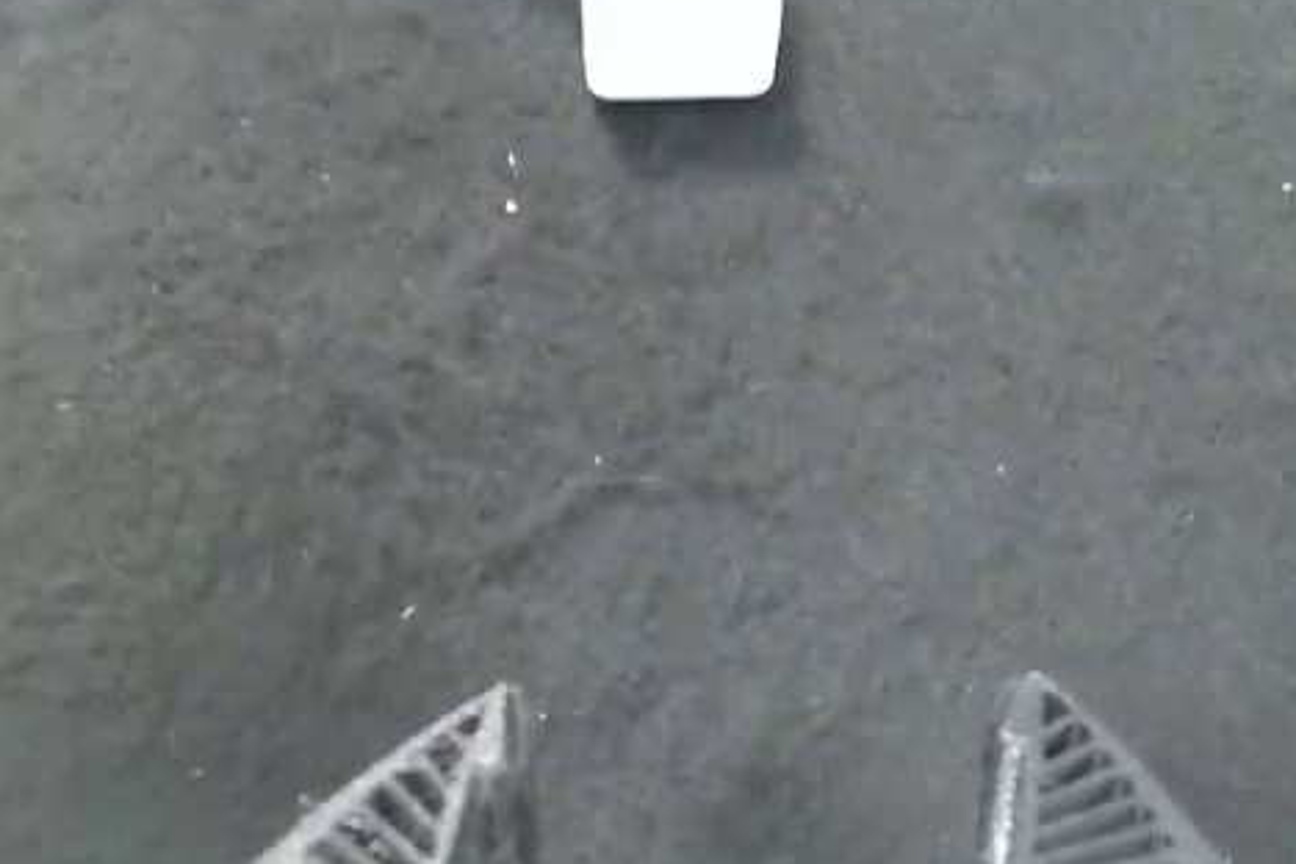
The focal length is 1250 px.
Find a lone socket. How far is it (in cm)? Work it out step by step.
Position in the image: (679, 1)
Opposite edges: (582, 11), (782, 11)
Apparent size = 782 - 582 = 200 px
Real size ~ 3.0 cm
Depth = focal length * real size / apparent size = 1250 * 3.0 / 200 = 18.8 cm
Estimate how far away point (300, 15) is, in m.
0.21
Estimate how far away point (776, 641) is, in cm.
17.4
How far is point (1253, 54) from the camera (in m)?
0.20
